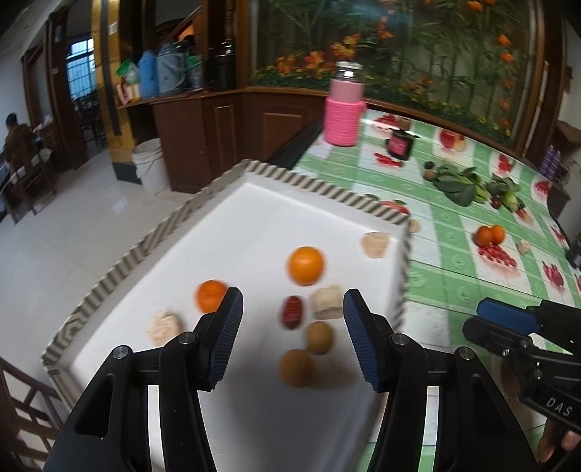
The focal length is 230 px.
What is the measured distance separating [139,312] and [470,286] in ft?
1.17

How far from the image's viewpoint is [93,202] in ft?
5.09

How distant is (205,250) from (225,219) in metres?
0.05

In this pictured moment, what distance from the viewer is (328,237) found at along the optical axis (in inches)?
10.26

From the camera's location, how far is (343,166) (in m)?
0.41

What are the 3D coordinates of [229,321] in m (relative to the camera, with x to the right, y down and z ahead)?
(-0.026, 0.036, 0.094)

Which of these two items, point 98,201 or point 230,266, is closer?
point 230,266

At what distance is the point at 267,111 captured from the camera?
1.25m

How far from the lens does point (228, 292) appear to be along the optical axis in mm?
112

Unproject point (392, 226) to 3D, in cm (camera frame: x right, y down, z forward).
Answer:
(12.1, -1.1, 26.2)

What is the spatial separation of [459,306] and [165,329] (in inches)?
11.24

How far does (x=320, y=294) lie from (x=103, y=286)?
0.593ft

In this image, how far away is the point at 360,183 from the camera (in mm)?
366

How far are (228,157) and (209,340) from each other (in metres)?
1.54

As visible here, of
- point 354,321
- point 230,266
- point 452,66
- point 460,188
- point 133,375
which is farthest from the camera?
point 452,66

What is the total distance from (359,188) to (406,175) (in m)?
0.13

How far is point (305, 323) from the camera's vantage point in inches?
7.21

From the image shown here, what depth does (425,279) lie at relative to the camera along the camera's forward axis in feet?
0.76

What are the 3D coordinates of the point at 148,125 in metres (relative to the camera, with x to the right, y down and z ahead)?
(-1.168, -0.916, 1.521)

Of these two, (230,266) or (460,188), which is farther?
(460,188)

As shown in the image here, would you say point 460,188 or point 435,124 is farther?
point 435,124

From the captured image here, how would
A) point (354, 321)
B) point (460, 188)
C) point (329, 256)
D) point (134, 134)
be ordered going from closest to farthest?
point (354, 321)
point (329, 256)
point (460, 188)
point (134, 134)

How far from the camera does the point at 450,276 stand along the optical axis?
23.3cm
